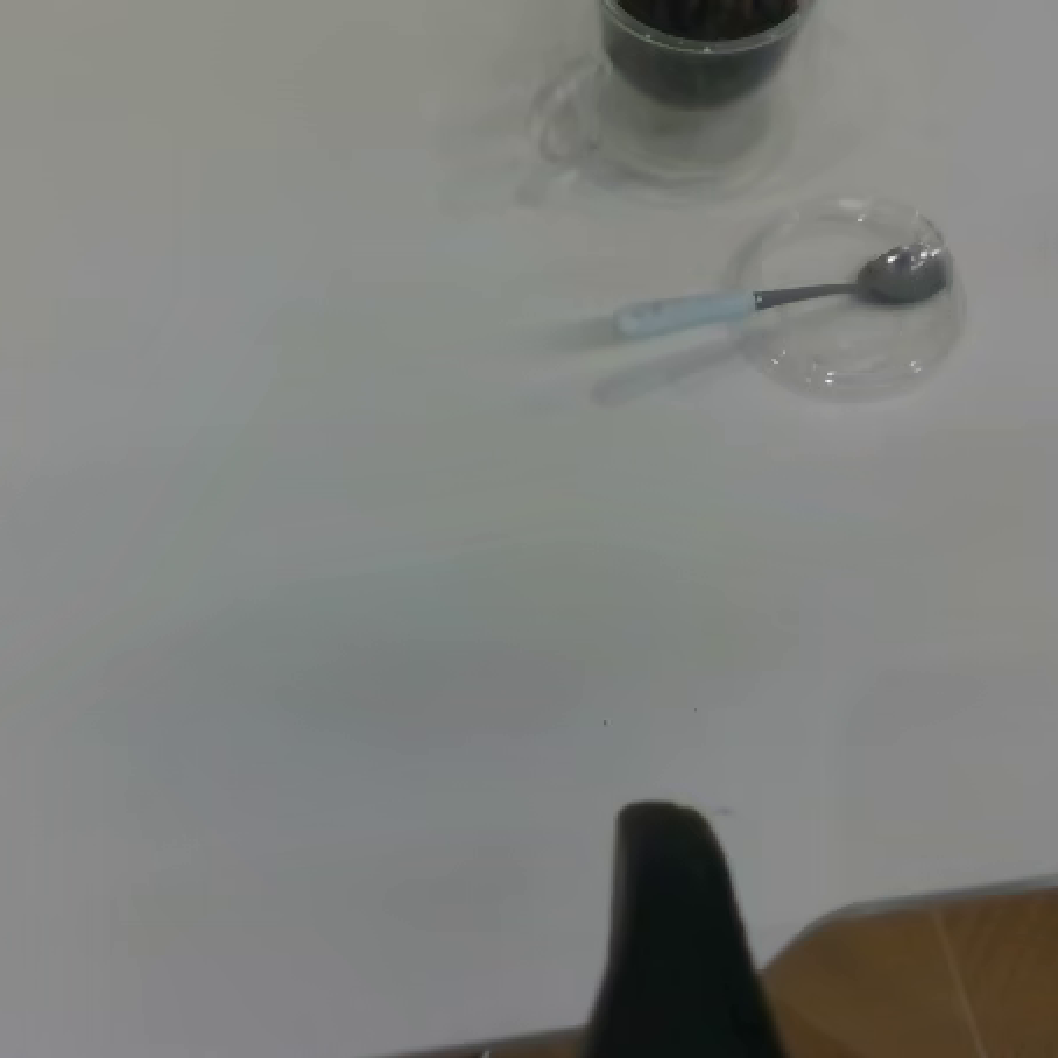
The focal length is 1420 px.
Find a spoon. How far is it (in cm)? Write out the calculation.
Pixel: (910, 273)
Edge pixels: (626, 336), (947, 266)
Span in pixels = √((947 − 626)² + (336 − 266)²) = 329 px
Actual span ≈ 12.8 cm
Depth = focal length × actual span / span in pixels = 1420 × 12.8 / 329 = 55.2 cm
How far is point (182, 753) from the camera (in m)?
0.49
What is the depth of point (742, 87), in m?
0.55
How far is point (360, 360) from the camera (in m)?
0.56
